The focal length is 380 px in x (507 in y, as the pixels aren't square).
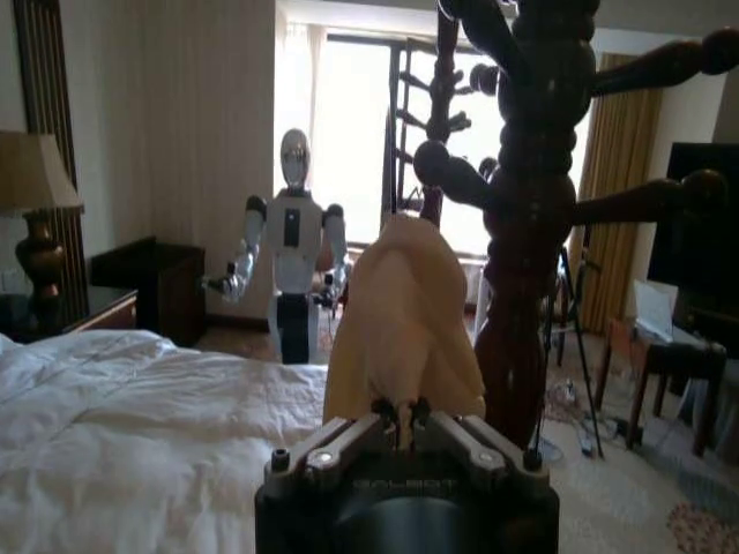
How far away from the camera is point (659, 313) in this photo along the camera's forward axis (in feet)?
9.065

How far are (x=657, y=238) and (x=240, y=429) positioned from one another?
331.6 cm

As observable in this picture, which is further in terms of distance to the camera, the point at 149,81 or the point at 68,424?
the point at 149,81

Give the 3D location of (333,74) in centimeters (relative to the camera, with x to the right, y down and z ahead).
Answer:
(-47.8, -185.3, 438.0)

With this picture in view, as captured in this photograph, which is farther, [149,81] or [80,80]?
[149,81]

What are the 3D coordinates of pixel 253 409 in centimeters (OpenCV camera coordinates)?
(-47.3, 36.5, 147.1)

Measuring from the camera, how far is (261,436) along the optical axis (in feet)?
4.340

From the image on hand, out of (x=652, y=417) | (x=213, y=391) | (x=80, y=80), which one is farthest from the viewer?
(x=652, y=417)

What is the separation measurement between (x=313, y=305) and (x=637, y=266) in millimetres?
3866

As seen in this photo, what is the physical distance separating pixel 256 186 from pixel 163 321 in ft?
3.999

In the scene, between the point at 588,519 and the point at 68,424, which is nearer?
the point at 68,424

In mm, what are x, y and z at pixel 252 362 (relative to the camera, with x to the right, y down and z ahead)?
(-590, 282, 1817)

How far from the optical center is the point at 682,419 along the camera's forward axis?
3062 millimetres

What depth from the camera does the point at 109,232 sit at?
9.800 feet

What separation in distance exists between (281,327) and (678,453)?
286.3cm

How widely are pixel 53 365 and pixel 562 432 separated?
9.979 feet

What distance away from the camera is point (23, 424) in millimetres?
1198

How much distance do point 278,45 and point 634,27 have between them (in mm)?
3062

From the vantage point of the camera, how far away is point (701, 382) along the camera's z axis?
283.1cm

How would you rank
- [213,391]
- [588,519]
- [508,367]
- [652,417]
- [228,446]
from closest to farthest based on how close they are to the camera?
[508,367] < [228,446] < [213,391] < [588,519] < [652,417]

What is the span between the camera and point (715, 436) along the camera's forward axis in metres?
2.733

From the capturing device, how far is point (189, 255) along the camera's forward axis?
331.7cm

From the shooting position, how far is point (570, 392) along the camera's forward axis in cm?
319.9
